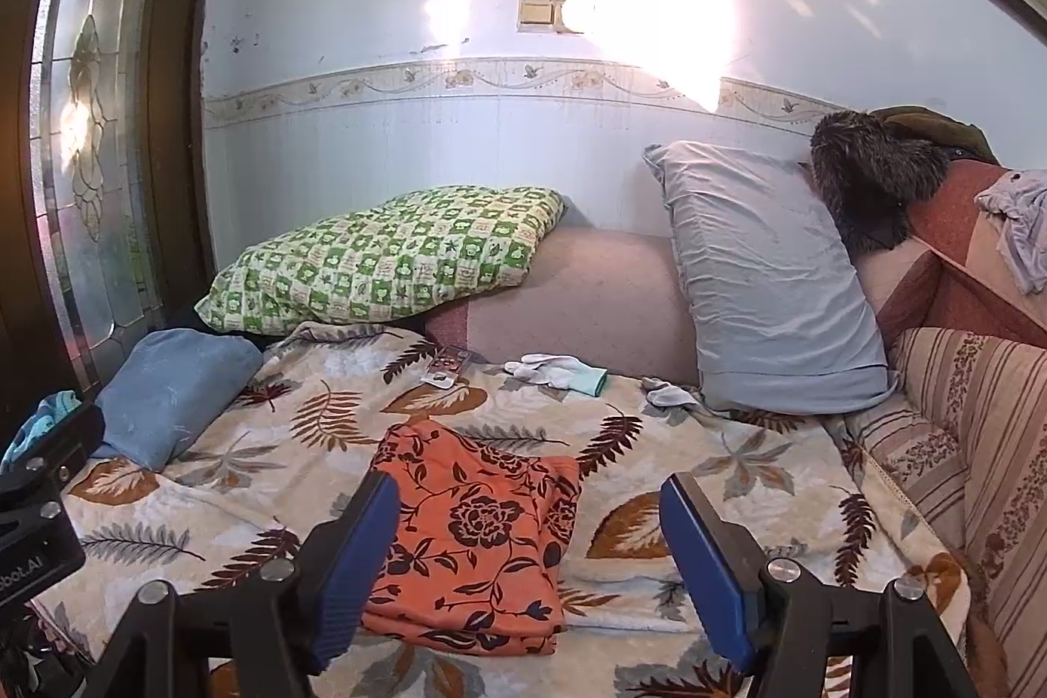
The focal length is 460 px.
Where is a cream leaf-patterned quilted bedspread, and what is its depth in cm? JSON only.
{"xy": [744, 469], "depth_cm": 60.0}
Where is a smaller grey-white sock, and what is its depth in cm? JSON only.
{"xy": [670, 394], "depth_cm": 72.7}
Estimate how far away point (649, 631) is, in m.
0.378
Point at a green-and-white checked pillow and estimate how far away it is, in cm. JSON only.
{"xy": [390, 255], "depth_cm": 77.8}
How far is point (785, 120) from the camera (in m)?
0.843
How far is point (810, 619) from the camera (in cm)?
6.0
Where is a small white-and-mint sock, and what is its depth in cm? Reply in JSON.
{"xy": [563, 371], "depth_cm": 79.7}
